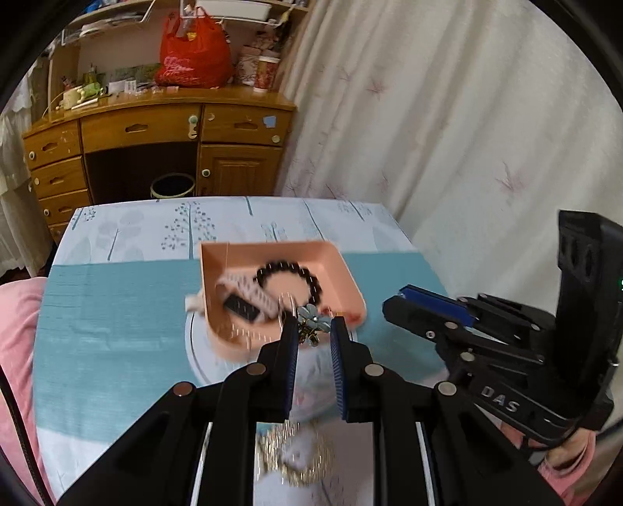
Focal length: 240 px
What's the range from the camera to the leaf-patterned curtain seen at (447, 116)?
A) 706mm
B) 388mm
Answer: B
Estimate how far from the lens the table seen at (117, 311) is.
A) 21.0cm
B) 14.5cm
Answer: A
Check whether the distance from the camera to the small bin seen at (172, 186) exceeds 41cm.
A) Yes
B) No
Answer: A
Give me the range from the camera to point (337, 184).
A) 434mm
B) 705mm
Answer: B
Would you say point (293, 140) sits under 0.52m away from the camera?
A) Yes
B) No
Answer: B
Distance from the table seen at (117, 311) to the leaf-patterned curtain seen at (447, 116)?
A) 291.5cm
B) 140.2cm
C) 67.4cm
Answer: C
